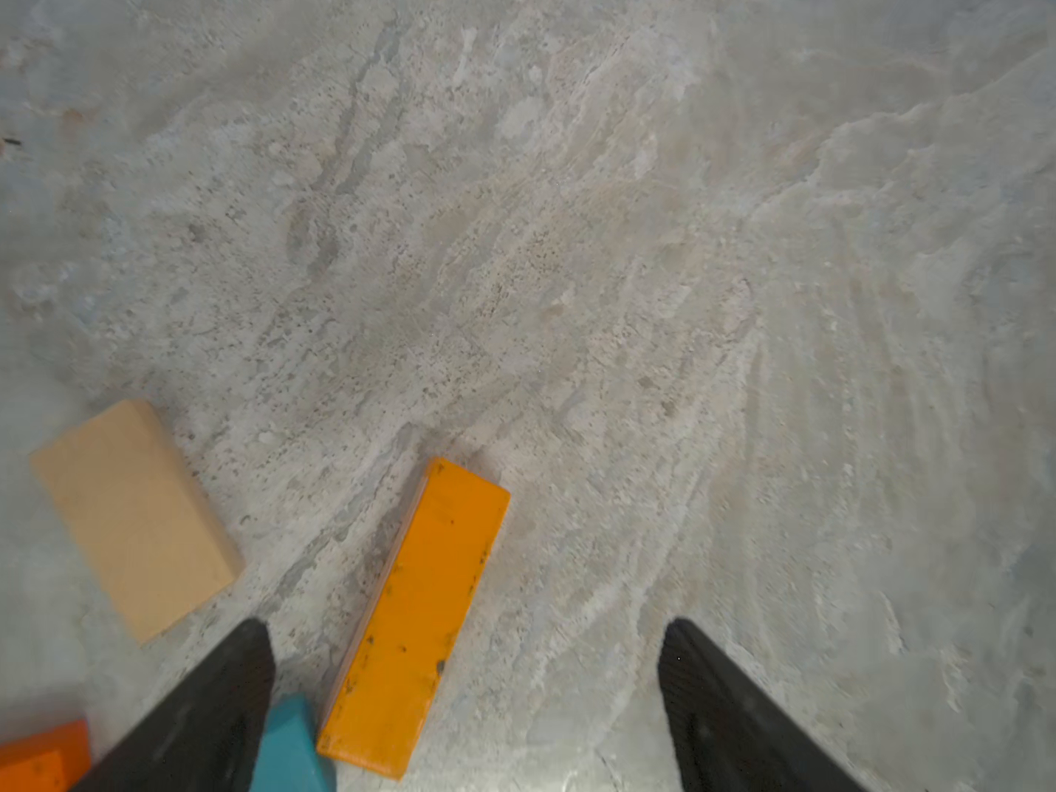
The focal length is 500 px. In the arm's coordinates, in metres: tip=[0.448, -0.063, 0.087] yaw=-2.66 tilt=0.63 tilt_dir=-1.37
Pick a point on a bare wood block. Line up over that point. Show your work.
Bare wood block: at (127, 494)
Going straight down, the gripper lands at: (430, 555)
Offset right in the image ≈ -0.086 m
Offset up in the image ≈ 0.020 m
Image right, in the arm's axes = (cos(yaw), sin(yaw)) = (cos(-2.66), sin(-2.66)) = (-0.886, -0.463)
Image up, in the arm's axes = (-sin(yaw), cos(yaw)) = (0.463, -0.886)
Move = offset right * image right + offset up * image up = -0.086 * (-0.886, -0.463) + 0.020 * (0.463, -0.886) = (0.085, 0.022) m
New position = tip + move = (0.448, -0.063) + (0.085, 0.022) = (0.533, -0.041) m
Distance to move = sqrt(0.085^2 + 0.022^2) = 0.088 m
Already lined up (within 0.02 m)? 0.088 >= 0.02, so no
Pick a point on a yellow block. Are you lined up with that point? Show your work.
Yellow block: at (402, 646)
Going straight down, the gripper lands at: (430, 555)
Offset right in the image ≈ -0.008 m
Offset up in the image ≈ -0.024 m
Image right, in the arm's axes = (cos(yaw), sin(yaw)) = (cos(-2.66), sin(-2.66)) = (-0.886, -0.463)
Image up, in the arm's axes = (-sin(yaw), cos(yaw)) = (0.463, -0.886)
Move = offset right * image right + offset up * image up = -0.008 * (-0.886, -0.463) + (-0.024) * (0.463, -0.886) = (-0.004, 0.025) m
New position = tip + move = (0.448, -0.063) + (-0.004, 0.025) = (0.444, -0.038) m
Distance to move = sqrt((-0.004)^2 + 0.025^2) = 0.025 m
Lined up (within 0.02 m)? 0.025 >= 0.02, so no
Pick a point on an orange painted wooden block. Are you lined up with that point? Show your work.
Orange painted wooden block: at (43, 762)
Going straight down, the gripper lands at: (430, 555)
Offset right in the image ≈ -0.101 m
Offset up in the image ≈ -0.043 m
Image right, in the arm's axes = (cos(yaw), sin(yaw)) = (cos(-2.66), sin(-2.66)) = (-0.886, -0.463)
Image up, in the arm's axes = (-sin(yaw), cos(yaw)) = (0.463, -0.886)
Move = offset right * image right + offset up * image up = -0.101 * (-0.886, -0.463) + (-0.043) * (0.463, -0.886) = (0.070, 0.085) m
New position = tip + move = (0.448, -0.063) + (0.070, 0.085) = (0.518, 0.022) m
Distance to move = sqrt(0.070^2 + 0.085^2) = 0.110 m
Lined up (within 0.02 m)? 0.110 >= 0.02, so no
